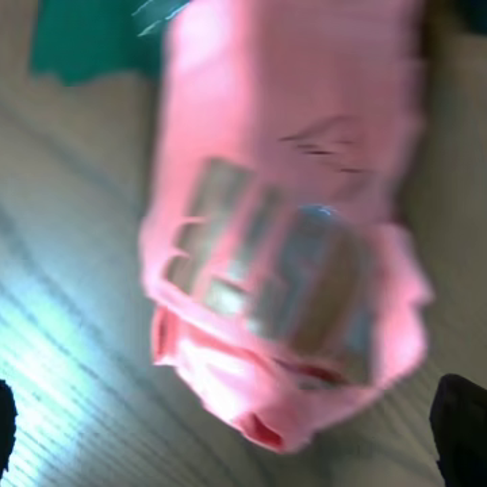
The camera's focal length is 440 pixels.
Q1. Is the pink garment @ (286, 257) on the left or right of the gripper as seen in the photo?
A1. right

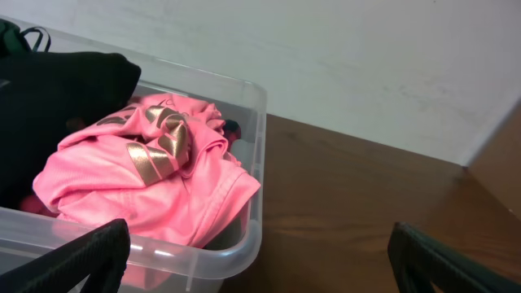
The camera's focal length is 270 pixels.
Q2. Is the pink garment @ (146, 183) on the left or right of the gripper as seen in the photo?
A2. left

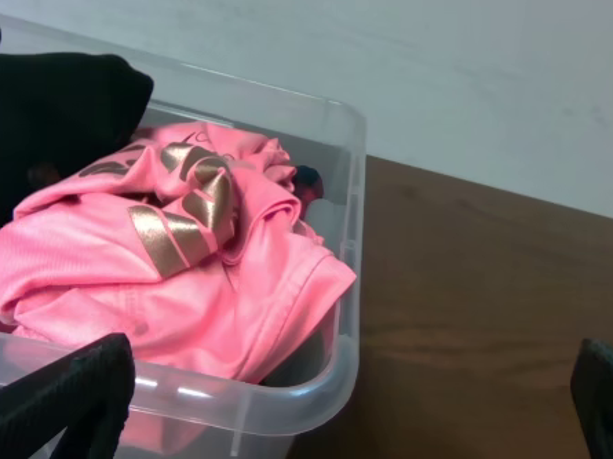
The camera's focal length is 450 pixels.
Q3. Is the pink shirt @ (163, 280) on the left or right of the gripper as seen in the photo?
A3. left

